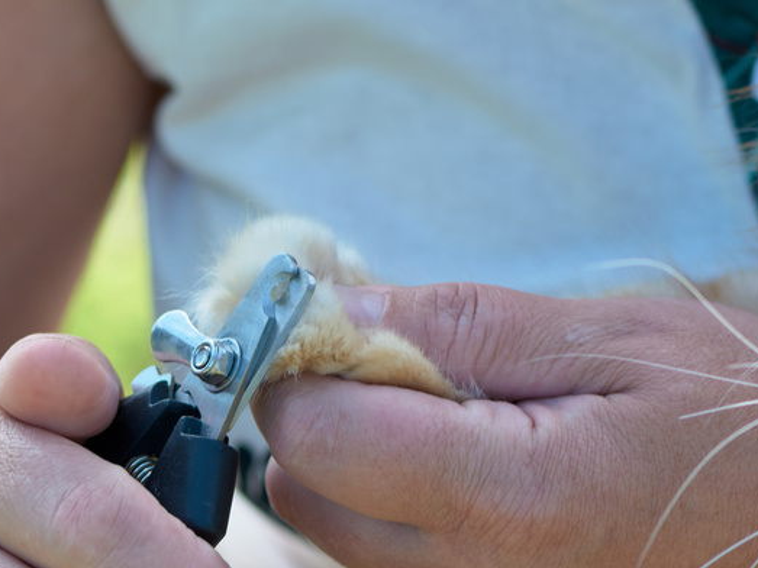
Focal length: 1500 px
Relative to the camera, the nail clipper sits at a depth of 0.268 m.
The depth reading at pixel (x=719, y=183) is 0.381 m.
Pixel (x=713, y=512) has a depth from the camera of 0.275 m.
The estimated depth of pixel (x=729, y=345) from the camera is 0.288 m.
